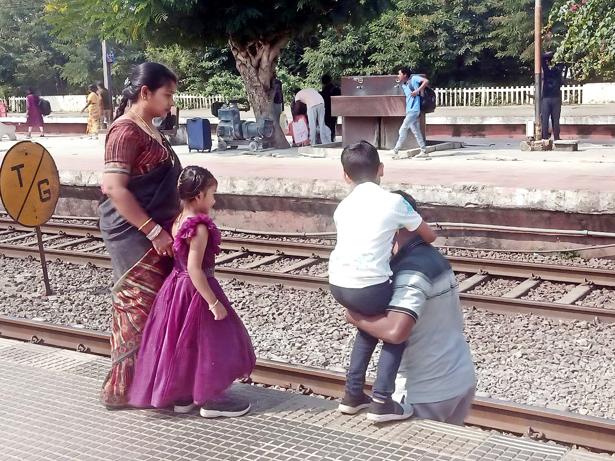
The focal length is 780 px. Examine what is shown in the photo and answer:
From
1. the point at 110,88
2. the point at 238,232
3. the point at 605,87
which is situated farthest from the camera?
the point at 605,87

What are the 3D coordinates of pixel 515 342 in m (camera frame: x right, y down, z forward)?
(1.49, 0.80, 5.60)

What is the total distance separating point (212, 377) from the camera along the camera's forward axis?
3.63 meters

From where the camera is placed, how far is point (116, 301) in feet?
12.6

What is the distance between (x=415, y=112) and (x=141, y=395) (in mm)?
10384

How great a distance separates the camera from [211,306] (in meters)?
3.59

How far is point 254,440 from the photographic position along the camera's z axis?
346 cm

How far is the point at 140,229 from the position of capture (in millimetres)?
3627

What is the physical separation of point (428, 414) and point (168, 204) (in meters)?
1.58

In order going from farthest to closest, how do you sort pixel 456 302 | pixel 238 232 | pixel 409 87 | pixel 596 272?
1. pixel 409 87
2. pixel 238 232
3. pixel 596 272
4. pixel 456 302

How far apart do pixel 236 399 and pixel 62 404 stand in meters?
0.89

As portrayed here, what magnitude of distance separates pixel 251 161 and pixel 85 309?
7.29 meters

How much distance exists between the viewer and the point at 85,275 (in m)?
8.18

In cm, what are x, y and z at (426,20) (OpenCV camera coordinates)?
(514, -909, 3397)

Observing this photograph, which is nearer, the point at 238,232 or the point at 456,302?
the point at 456,302

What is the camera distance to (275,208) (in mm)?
10312

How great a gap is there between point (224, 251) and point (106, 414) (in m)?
5.27

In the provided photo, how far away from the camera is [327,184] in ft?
31.9

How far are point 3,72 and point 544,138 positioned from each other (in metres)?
38.8

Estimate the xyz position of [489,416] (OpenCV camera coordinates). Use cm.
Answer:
(97, 99, 419)

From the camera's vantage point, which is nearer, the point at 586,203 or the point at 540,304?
the point at 540,304

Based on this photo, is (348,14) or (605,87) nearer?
(348,14)

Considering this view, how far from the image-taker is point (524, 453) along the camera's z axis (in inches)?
126
